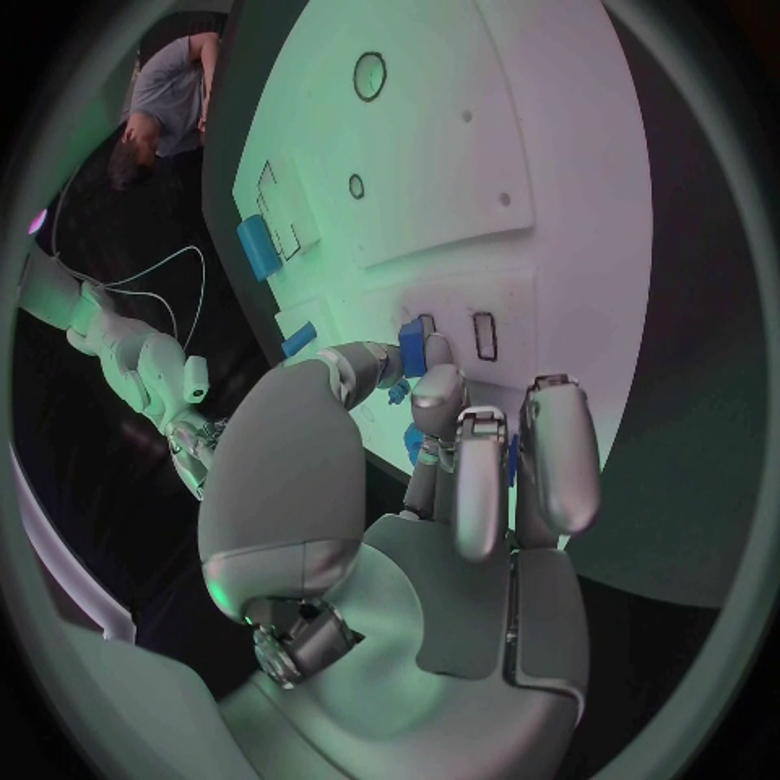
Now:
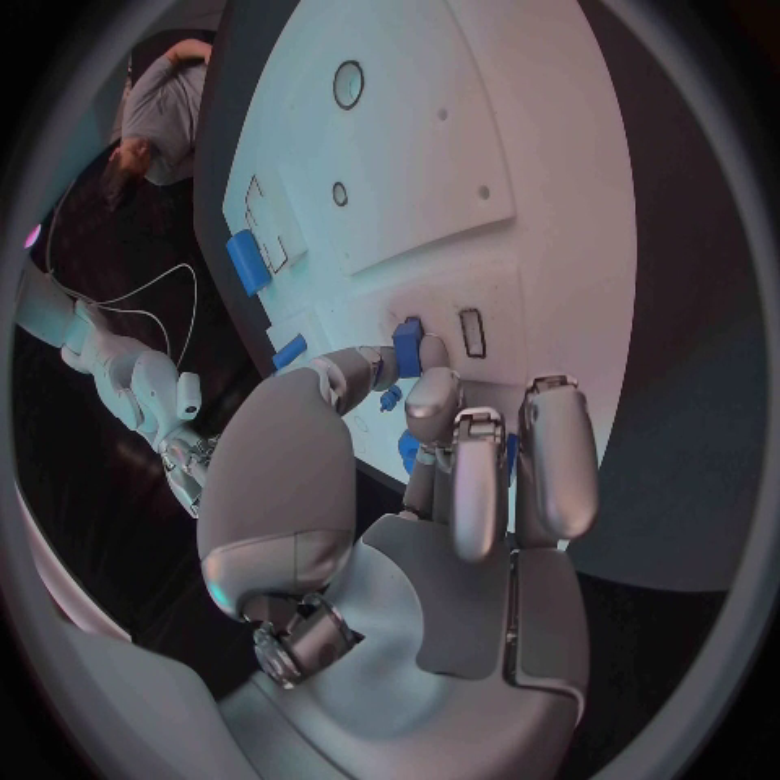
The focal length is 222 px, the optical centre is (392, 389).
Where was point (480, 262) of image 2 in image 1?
[496, 267]
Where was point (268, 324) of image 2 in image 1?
[277, 309]
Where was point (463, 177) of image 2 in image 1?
[484, 182]
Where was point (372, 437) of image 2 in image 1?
[379, 428]
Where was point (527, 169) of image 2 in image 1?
[548, 180]
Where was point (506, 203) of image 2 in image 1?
[526, 213]
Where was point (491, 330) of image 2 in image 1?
[503, 335]
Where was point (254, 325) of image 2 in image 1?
[262, 311]
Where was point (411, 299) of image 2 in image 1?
[425, 297]
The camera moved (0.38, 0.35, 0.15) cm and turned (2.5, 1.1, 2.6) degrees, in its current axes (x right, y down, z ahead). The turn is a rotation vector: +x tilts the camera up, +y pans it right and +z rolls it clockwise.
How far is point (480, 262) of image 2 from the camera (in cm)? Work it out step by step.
In image 1: (496, 267)
Lens distortion: too large to triangulate
Estimated depth ≈ 9.1 cm
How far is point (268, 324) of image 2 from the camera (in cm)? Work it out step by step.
In image 1: (277, 309)
Lens distortion: too large to triangulate
Estimated depth ≈ 29.7 cm
